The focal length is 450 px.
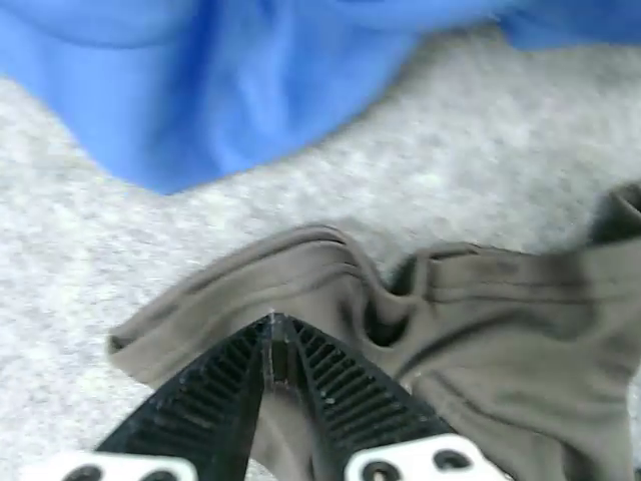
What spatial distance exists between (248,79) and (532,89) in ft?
0.302

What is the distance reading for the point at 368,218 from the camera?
16.9 centimetres

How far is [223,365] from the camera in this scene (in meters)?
0.102

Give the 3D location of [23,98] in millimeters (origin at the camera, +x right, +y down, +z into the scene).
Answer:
(-94, -45, 150)

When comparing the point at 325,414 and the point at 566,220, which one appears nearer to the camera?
the point at 325,414

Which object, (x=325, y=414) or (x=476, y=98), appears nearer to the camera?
(x=325, y=414)

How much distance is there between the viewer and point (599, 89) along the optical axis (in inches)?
5.88

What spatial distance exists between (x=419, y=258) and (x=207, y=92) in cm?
9.2

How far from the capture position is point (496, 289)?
0.554 feet

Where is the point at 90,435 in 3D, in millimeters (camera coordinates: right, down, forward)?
(-105, 95, 218)

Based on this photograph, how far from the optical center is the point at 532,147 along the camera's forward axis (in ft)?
0.518

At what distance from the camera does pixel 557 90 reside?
15.0cm

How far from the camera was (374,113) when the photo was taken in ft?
0.500

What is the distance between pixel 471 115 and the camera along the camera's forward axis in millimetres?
153

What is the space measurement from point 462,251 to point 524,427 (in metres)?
0.085

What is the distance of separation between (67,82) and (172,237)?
69 millimetres

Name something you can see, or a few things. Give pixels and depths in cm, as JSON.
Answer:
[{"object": "blue shirt", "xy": [249, 80], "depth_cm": 13.8}]

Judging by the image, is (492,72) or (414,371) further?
(414,371)
